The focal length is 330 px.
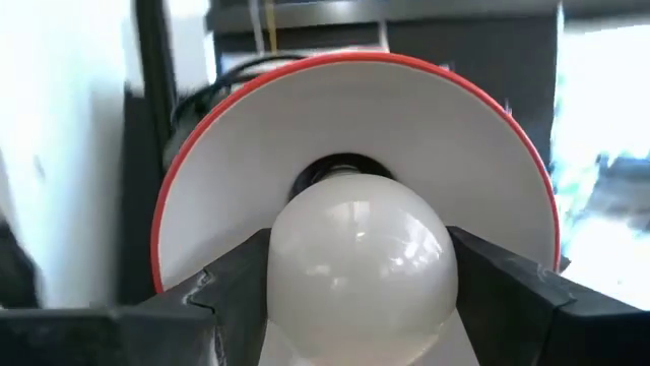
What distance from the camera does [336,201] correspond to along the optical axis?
9.3 centimetres

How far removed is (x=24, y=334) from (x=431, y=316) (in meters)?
0.083

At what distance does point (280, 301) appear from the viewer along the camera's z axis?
0.089 meters

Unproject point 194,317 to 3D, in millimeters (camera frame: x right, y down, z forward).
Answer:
(-22, 22, 53)

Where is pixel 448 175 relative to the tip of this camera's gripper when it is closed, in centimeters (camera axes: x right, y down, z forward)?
(3.5, -2.2, 1.9)

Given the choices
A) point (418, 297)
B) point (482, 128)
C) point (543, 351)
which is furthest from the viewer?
point (482, 128)

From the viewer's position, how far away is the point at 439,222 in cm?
9.9

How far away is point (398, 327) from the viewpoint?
0.087 m

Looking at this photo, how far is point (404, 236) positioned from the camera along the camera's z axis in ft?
0.295

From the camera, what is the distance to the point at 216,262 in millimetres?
77

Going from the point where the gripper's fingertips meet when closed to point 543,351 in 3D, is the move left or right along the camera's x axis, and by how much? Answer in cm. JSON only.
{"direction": "right", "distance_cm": 2.9}

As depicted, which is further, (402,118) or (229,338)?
(402,118)

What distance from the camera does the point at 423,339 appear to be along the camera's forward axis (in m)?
0.091

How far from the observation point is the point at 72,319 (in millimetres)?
35

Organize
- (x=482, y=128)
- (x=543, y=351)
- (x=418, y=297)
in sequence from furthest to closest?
1. (x=482, y=128)
2. (x=418, y=297)
3. (x=543, y=351)

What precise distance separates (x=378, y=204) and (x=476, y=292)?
3.3 centimetres

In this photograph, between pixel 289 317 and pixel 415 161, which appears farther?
pixel 415 161

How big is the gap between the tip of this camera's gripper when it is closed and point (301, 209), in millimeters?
26

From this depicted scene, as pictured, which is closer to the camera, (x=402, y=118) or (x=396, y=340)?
(x=396, y=340)

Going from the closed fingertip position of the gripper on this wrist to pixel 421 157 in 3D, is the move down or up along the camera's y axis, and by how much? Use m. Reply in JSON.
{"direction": "up", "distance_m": 0.029}

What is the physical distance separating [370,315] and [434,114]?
0.237 ft

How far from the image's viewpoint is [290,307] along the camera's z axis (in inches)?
3.46

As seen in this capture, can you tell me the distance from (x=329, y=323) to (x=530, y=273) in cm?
4.9

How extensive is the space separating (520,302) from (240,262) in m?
0.061

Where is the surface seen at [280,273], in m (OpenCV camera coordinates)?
(-0.014, 0.025, 0.089)

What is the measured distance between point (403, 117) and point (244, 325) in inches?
3.38

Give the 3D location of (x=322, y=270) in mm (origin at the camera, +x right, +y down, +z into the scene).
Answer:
(-2, 23, 87)
